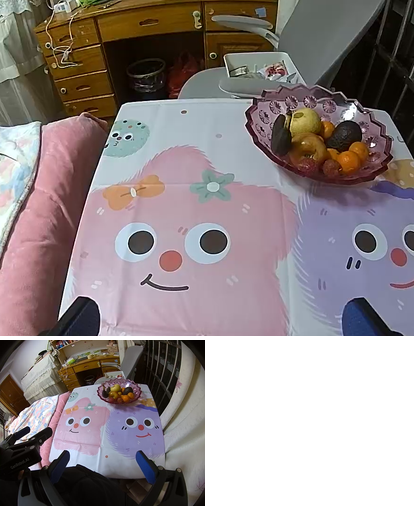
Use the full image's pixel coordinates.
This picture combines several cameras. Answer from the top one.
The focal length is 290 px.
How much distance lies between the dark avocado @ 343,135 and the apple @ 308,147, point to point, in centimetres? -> Estimated: 10.5 centimetres.
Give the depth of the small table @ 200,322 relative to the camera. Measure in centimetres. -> I'd say 34.5 centimetres.
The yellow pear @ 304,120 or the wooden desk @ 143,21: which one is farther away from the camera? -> The wooden desk.
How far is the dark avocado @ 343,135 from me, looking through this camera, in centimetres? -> Close to 49.4 centimetres.
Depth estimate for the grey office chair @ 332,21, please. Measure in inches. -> 27.8 inches.
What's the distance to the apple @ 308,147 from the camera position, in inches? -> Depth: 17.6 inches.
